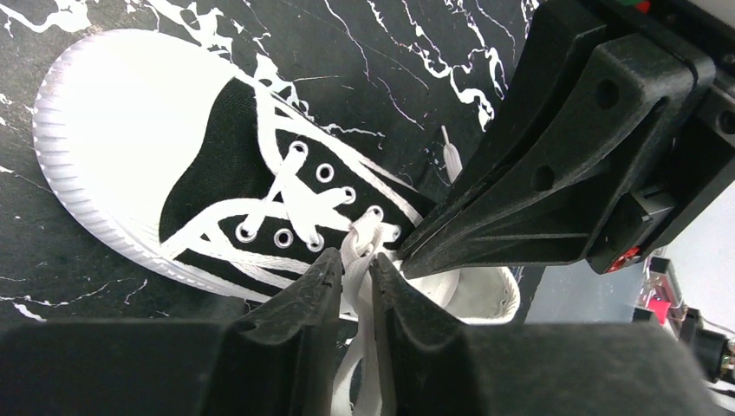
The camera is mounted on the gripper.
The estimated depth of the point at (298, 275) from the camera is 166 mm.
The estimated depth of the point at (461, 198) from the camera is 152 mm.
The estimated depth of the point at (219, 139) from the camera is 150 mm.
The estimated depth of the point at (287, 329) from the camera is 71 mm.
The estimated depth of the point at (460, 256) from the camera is 172 mm.
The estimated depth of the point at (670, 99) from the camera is 92 mm.
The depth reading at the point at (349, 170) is 171 mm.
